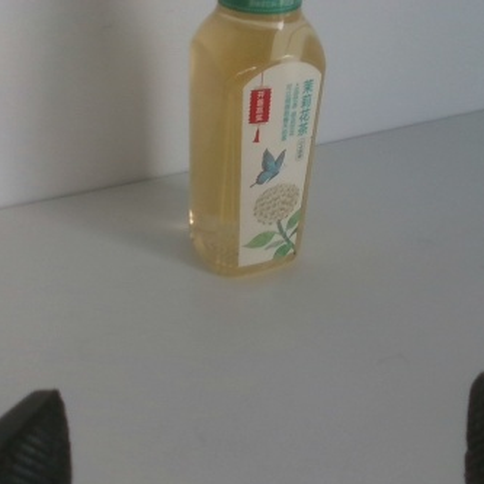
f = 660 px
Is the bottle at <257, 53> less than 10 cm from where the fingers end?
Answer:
No
